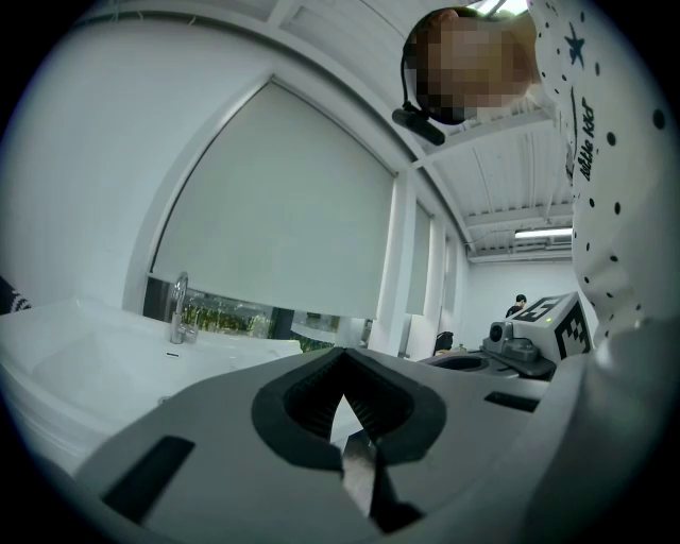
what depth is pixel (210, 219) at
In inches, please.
Somewhere near 24.7 inches.
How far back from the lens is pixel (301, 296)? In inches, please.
36.6 inches from the camera.
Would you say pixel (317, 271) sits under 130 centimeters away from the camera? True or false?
True
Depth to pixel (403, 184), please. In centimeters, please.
Maybe 154.4 centimeters.
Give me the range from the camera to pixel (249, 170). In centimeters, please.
Maybe 73.1 centimeters.
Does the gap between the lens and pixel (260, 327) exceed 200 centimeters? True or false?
False
